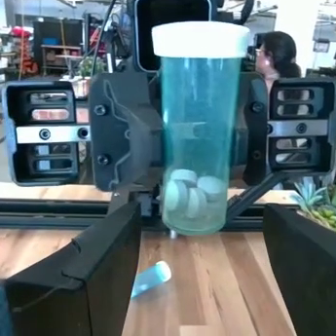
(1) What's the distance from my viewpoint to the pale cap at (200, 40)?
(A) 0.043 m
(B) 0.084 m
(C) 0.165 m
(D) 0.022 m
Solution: B
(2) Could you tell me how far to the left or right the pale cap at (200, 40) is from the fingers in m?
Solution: left 0.005 m
